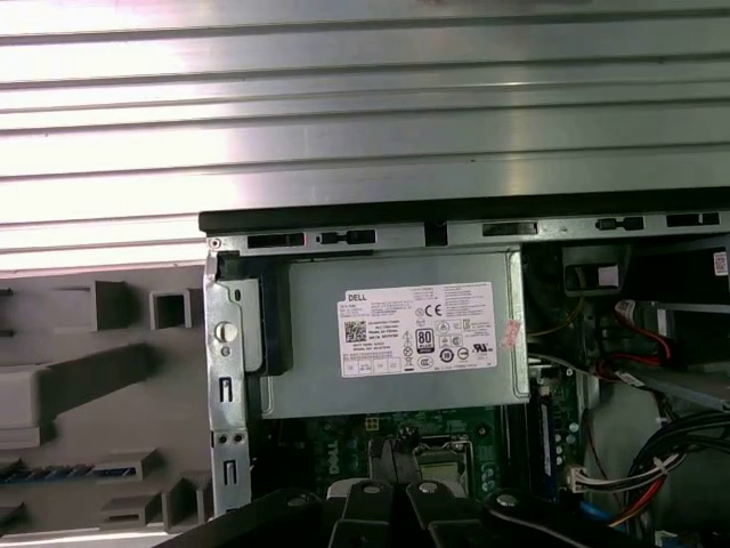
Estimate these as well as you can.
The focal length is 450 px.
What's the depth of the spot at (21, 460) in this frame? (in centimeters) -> around 36.2 cm
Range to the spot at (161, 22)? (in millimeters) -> around 384 mm
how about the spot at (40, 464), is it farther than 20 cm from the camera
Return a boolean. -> true
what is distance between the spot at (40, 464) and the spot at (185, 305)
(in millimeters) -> around 189 mm
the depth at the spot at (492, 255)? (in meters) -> around 0.225 m
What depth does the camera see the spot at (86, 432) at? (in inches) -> around 14.4 in
